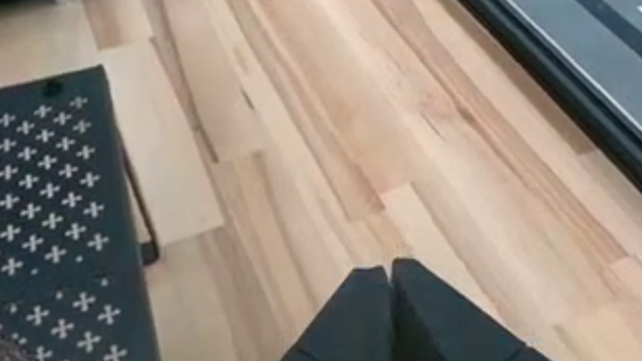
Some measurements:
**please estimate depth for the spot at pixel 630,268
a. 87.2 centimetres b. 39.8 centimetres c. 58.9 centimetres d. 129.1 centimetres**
b. 39.8 centimetres

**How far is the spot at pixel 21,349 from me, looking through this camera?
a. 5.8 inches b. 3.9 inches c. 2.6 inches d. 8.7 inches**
d. 8.7 inches

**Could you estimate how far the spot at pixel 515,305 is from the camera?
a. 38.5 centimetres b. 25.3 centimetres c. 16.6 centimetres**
a. 38.5 centimetres

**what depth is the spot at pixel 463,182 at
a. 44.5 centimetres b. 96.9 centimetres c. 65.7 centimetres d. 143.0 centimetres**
a. 44.5 centimetres

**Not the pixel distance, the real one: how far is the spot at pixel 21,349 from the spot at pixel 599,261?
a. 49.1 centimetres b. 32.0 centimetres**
b. 32.0 centimetres

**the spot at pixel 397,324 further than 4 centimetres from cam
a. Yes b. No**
a. Yes

